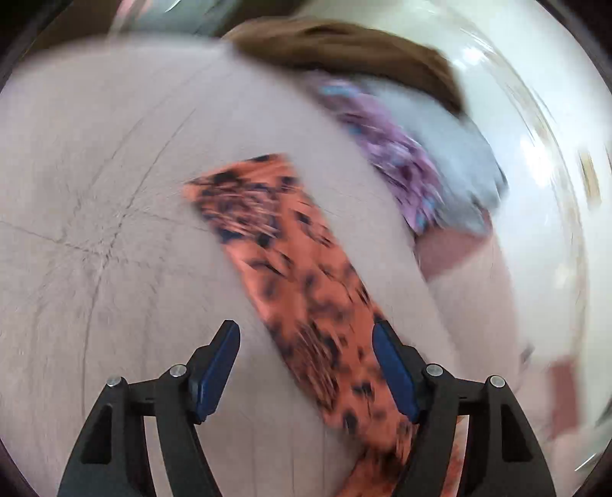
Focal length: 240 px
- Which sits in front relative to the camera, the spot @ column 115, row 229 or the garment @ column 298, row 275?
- The spot @ column 115, row 229.
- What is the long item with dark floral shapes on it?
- It is a strip of orange fabric with a dark floral pattern, possibly part of a garment.
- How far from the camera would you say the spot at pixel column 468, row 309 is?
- 19 inches.
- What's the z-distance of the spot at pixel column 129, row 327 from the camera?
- 4 inches.
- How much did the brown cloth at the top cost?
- The photo can't tell you that.
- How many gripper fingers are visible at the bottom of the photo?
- Two.
